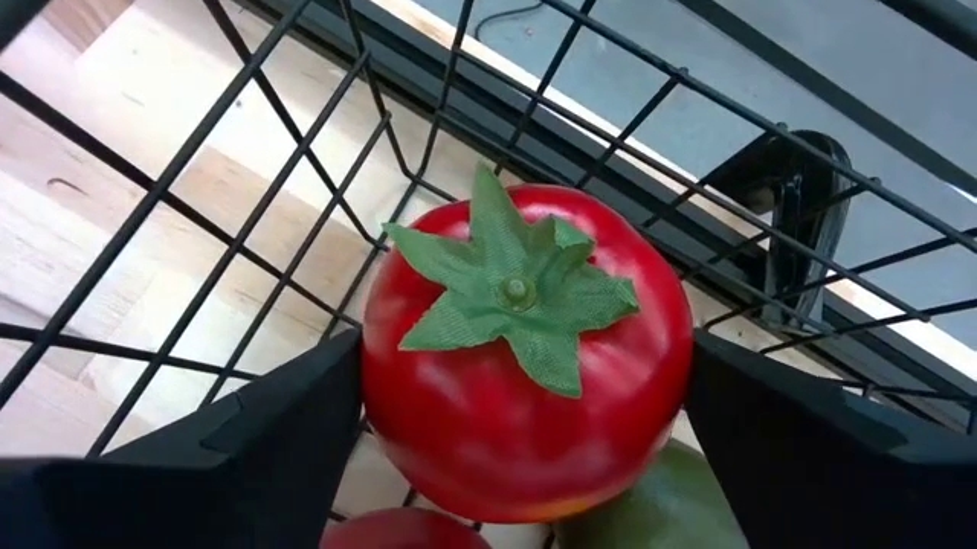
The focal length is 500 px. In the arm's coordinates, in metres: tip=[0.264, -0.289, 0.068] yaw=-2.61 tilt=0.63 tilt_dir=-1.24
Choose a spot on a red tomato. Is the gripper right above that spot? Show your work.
Red tomato: pixel (525, 351)
Going straight down, the gripper lands at: (532, 355)
Offset right in the picture ≈ -0.008 m
Offset up in the picture ≈ -0.002 m
Picture right, in the arm's axes = (cos(yaw), sin(yaw)) = (cos(-2.61), sin(-2.61)) = (-0.862, -0.507)
Picture up, in the arm's axes = (-sin(yaw), cos(yaw)) = (0.507, -0.862)
Move = offset right × picture right + offset up × picture up = -0.008 × (-0.862, -0.507) + (-0.002) × (0.507, -0.862) = (0.006, 0.006) m
Goal = tip + move = (0.264, -0.289) + (0.006, 0.006) = (0.270, -0.283) m
Length of the move = √(0.006² + 0.006²) = 0.008 m
Lined up (within 0.02 m)? 0.008 < 0.02, so yes
